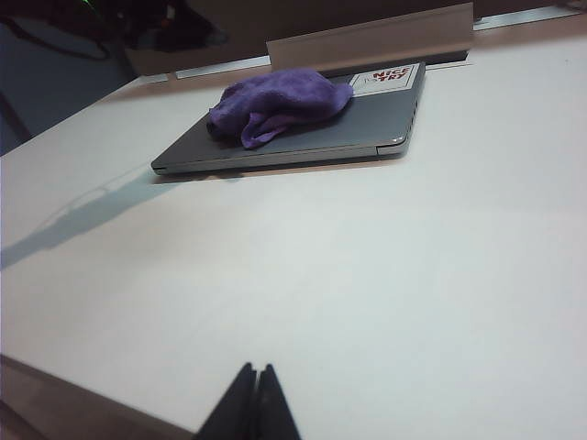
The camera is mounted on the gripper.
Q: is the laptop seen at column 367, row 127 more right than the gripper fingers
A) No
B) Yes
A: B)
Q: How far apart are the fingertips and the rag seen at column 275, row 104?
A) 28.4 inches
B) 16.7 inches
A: B)
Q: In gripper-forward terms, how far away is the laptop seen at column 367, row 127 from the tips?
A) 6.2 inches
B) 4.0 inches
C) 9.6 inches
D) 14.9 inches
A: D)
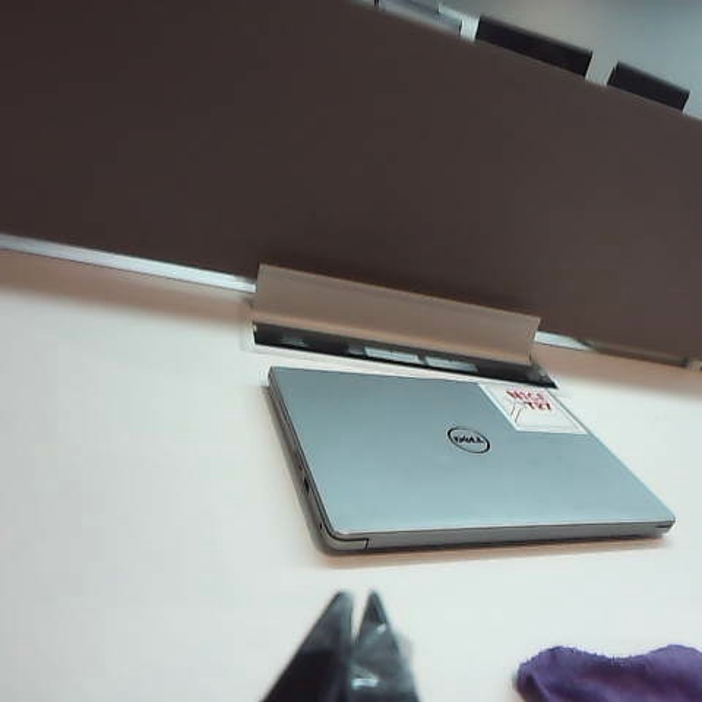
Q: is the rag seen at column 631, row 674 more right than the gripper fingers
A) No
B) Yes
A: B)
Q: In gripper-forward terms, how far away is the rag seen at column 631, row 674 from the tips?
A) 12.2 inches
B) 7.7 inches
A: B)
